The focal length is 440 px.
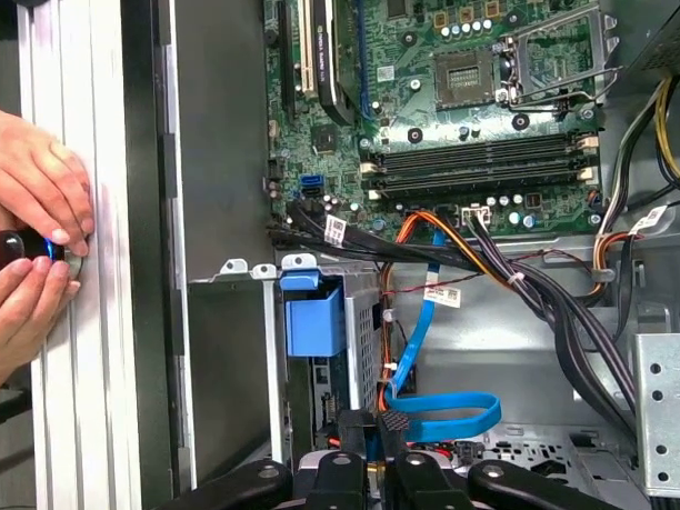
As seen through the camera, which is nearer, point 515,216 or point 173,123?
point 173,123

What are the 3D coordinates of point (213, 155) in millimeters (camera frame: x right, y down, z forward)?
(-80, -63, 280)

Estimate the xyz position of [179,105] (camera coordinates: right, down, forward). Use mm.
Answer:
(-79, -74, 218)

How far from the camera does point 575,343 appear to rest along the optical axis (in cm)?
21.8

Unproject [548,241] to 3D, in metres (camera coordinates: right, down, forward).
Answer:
(0.150, -0.010, 0.314)

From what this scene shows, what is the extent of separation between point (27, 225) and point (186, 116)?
0.275m

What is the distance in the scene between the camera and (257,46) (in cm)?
36.2

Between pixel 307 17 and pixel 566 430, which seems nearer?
pixel 566 430

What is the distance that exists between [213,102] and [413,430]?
228 millimetres

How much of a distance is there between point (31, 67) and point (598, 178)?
55.5 cm

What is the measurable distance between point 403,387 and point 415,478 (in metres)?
0.214

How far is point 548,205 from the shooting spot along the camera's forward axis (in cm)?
30.7

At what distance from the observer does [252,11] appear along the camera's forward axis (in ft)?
1.167

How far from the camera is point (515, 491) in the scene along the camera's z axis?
99 mm

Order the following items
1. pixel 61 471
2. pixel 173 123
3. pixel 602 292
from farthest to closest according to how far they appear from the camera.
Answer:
pixel 61 471
pixel 602 292
pixel 173 123

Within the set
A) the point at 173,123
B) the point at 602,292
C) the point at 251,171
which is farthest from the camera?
the point at 251,171

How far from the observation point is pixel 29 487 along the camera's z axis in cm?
126.1

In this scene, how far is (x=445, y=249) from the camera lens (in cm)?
28.1

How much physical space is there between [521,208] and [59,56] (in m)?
0.482

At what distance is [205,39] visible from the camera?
269 mm

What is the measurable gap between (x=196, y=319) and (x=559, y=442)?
0.264 metres

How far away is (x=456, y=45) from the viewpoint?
329 mm
